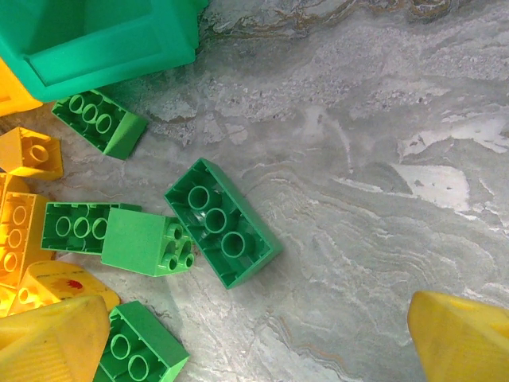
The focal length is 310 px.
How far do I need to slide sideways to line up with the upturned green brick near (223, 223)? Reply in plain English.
The left-right offset of the upturned green brick near (223, 223) with respect to the end effector is 1.9 centimetres left.

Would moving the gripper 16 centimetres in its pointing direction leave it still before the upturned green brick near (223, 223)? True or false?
false

